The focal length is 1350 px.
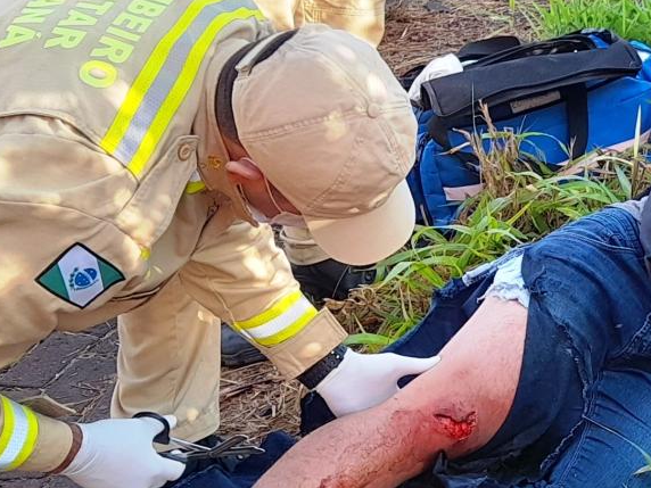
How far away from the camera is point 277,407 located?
10.1 ft

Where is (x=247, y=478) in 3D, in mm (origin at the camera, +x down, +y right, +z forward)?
(458, -150, 2669)

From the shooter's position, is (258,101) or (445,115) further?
(445,115)

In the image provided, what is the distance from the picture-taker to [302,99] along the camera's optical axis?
1.91 m

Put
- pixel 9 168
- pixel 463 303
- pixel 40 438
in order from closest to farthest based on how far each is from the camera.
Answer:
pixel 9 168 < pixel 40 438 < pixel 463 303

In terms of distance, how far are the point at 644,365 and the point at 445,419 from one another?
18.2 inches

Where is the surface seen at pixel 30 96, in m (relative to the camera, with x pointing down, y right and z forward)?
(-0.21, -0.41, 1.92)

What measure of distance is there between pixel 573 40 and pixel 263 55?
1878mm

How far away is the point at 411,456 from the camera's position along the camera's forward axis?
8.22ft

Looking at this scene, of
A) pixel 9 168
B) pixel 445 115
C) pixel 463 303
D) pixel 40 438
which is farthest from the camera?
pixel 445 115

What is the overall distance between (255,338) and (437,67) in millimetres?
1386

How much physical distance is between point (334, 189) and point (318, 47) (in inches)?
8.2

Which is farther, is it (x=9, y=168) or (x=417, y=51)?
(x=417, y=51)

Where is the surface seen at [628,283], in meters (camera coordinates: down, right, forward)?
(0.08, 0.63, 2.74)

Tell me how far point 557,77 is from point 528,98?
0.09 m

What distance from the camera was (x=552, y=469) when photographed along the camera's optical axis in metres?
2.51

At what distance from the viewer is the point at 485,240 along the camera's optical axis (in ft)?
10.6

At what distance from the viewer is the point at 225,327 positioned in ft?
11.5

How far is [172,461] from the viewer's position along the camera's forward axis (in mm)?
2461

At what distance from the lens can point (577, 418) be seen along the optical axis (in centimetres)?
258

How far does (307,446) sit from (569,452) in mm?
492

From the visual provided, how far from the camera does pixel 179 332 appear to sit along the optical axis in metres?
2.77
